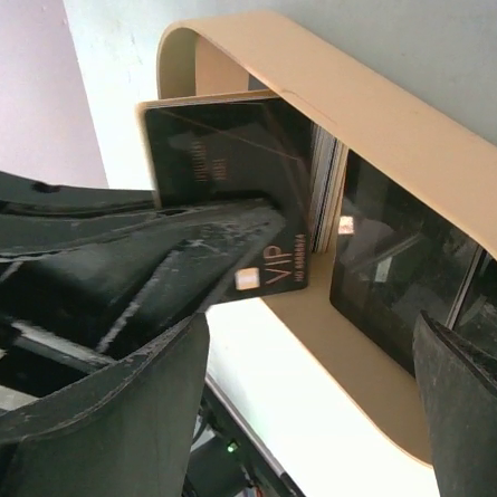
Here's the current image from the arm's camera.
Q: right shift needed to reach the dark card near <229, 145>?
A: No.
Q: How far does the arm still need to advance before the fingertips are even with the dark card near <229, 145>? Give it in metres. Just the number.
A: 0.053
